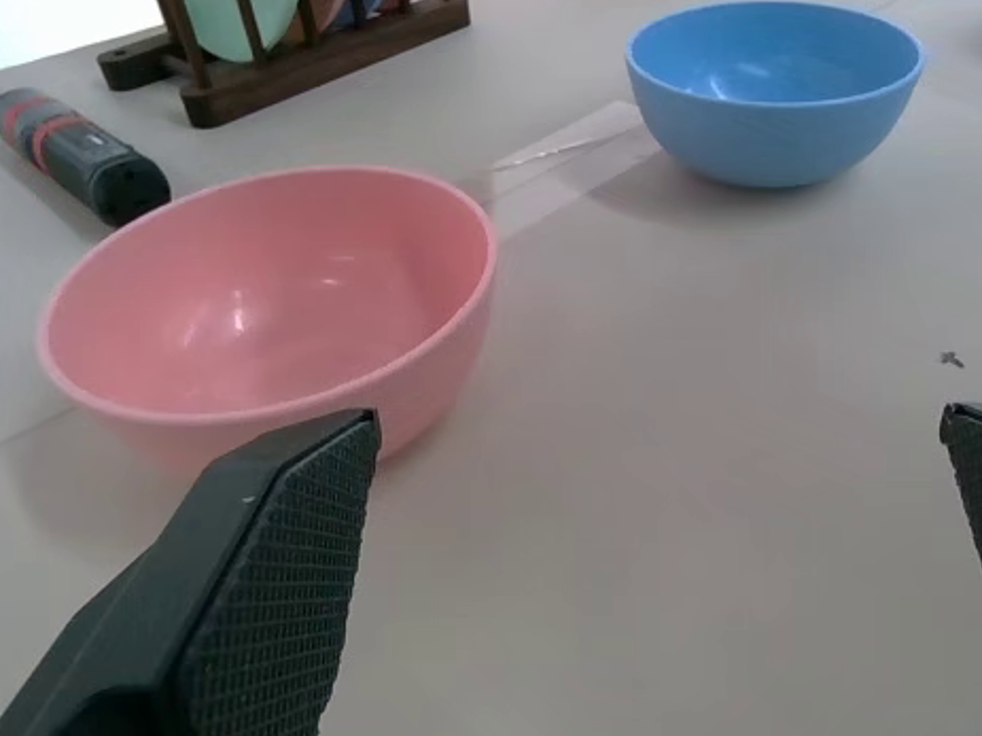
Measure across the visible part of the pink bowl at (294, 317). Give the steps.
Actual size ≈ 13.5 cm
Endpoints: (36, 337), (490, 302)
Size in pixels = sqrt((490 - 36)^2 + (337 - 302)^2) = 455 px
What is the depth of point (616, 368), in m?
0.286
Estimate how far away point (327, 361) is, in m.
0.288
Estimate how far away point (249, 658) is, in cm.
6.6
